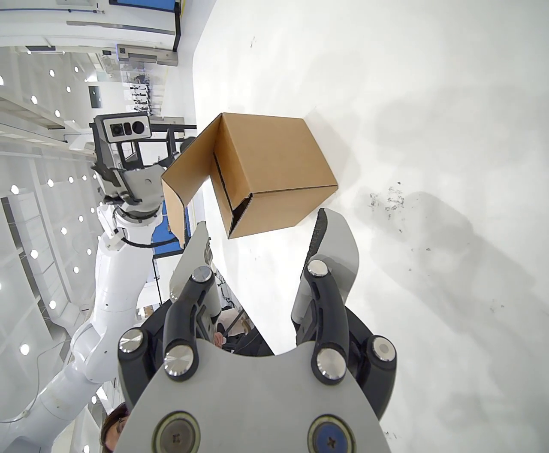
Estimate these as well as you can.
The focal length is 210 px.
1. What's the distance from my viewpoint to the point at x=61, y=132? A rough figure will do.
4034 mm
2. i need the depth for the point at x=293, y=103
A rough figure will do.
204 mm
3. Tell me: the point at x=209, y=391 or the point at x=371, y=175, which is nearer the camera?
the point at x=209, y=391
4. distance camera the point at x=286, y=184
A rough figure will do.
151 mm
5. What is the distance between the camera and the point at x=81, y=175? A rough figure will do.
4699 mm
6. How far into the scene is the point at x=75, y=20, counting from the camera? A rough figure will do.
2134 mm
